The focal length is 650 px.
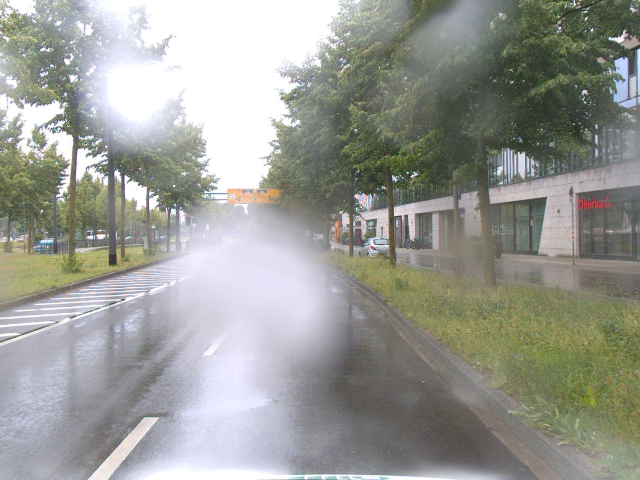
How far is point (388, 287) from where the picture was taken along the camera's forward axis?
54.3ft

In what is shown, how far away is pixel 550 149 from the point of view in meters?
13.9

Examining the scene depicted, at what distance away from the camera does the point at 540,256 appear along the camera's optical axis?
119 ft

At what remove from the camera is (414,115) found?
15835 mm

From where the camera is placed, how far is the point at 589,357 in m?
7.09

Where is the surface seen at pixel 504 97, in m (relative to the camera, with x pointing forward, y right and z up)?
(16.42, 4.65, 3.45)

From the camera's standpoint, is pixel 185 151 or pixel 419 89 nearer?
pixel 419 89

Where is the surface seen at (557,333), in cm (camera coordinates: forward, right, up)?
(768, 279, -104)

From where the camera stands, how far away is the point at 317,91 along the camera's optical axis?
80.6 ft

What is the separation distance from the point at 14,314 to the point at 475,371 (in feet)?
31.5

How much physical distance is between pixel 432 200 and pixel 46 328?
56178 mm

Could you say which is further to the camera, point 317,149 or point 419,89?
point 317,149

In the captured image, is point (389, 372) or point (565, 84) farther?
point (565, 84)

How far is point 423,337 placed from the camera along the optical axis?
9.84 m

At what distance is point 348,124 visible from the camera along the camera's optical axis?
25.3 m

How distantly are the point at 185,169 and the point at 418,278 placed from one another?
87.8 ft

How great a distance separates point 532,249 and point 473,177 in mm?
30285

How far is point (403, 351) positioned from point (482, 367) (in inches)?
77.1

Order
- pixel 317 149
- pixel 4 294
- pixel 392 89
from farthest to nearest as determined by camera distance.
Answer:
pixel 317 149, pixel 392 89, pixel 4 294

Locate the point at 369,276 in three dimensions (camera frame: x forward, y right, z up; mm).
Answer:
(20584, 1586, -1091)

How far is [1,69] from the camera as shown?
13.7 m

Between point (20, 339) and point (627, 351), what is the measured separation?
8459 millimetres

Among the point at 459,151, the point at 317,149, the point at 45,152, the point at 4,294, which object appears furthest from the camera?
the point at 45,152
